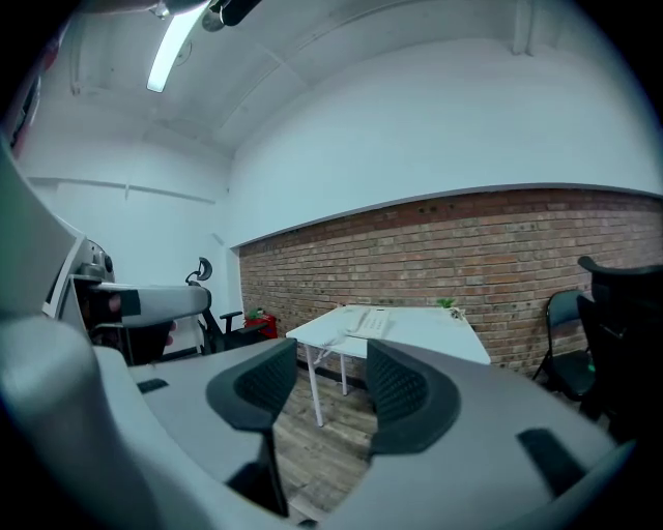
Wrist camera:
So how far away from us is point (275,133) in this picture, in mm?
Approximately 1487 mm.
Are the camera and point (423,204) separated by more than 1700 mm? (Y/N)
N.
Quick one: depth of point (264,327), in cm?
Approximately 109 cm.
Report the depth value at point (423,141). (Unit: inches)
Approximately 29 in.
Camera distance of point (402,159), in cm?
Approximately 81 cm.
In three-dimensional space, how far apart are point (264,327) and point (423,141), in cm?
Approximately 167 cm.
